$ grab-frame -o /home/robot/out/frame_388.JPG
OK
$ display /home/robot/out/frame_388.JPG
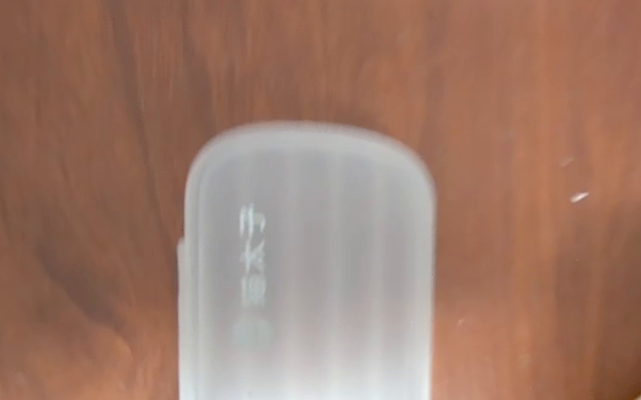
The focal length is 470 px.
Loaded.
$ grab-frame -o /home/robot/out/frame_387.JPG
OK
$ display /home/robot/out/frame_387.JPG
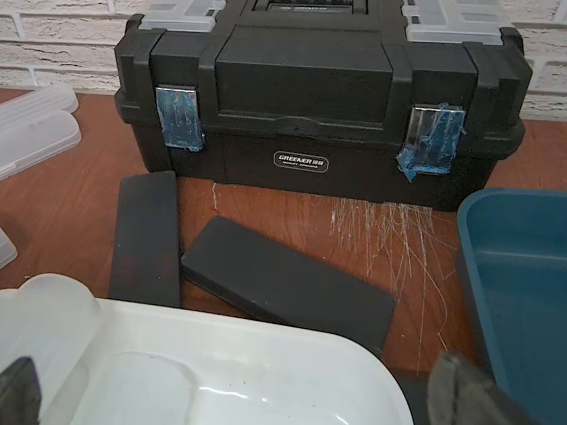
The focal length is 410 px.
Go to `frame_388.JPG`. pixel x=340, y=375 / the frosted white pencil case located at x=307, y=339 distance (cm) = 1.6
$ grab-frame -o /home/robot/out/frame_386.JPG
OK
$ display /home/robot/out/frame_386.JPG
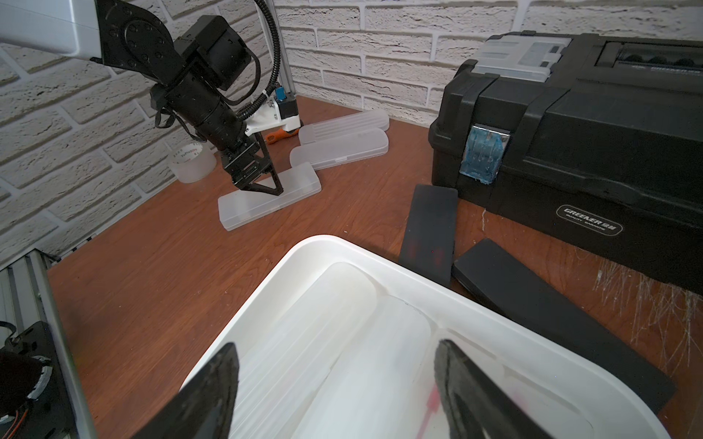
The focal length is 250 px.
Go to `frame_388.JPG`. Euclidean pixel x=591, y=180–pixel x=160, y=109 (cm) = 15.2
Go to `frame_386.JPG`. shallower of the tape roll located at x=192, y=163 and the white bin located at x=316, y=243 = white bin
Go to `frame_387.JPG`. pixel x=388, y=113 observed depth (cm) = 38.9
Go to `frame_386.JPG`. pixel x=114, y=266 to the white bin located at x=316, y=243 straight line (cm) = 41.1
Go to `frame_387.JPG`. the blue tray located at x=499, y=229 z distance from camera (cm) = 43.2
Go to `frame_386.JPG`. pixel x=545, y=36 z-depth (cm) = 35.3
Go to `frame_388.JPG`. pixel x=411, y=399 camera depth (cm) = 15.6
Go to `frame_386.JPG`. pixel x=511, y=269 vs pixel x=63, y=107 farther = pixel x=63, y=107
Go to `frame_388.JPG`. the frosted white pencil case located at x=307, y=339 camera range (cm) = 15.5
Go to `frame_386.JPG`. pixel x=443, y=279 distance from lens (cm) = 31.6
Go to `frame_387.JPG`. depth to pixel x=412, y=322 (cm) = 41.1
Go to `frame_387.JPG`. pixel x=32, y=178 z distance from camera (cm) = 51.7
